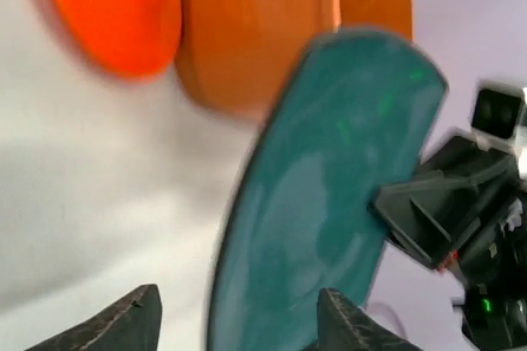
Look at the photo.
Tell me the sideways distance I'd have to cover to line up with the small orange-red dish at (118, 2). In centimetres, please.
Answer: 10.5 centimetres left
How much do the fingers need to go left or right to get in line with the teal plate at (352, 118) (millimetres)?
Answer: 56 millimetres right
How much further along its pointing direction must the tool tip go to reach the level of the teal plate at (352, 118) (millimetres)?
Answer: 120 millimetres
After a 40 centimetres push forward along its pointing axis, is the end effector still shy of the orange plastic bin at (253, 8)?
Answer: No
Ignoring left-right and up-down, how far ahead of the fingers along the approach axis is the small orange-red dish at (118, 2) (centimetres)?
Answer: 30.0 centimetres
